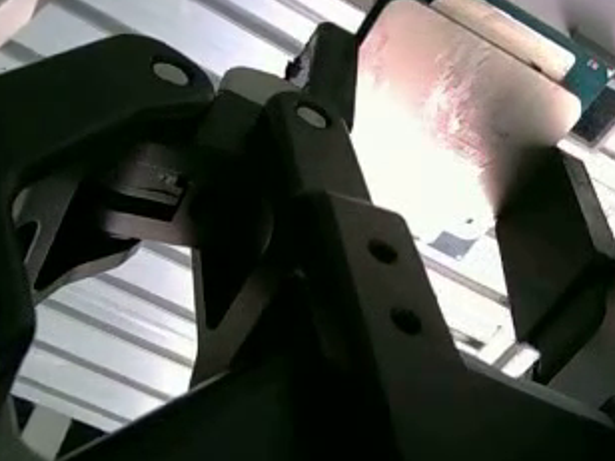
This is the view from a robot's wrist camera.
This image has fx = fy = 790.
Compare the depth of the surface at [452, 276] and the surface at [608, 288]. Which is farther? Use a full sentence.
Answer:
Comparing the surface at [608, 288] and the surface at [452, 276], the more distant object is the surface at [452, 276].
Which is the far one, the surface at [464, 74] or the surface at [596, 444]? Use a full sentence.
Answer:
Checking the surface at [464, 74] against the surface at [596, 444], the farther from the camera turns out to be the surface at [464, 74].
Range to the surface at [422, 454] (inches)? Use a full sentence.
Answer:
From the lens, the surface at [422, 454] is about 3 inches away.
Quick one: depth of the surface at [62, 90] (inches)? Use a full sentence.
Answer:
The surface at [62, 90] lies at roughly 4 inches from the camera.
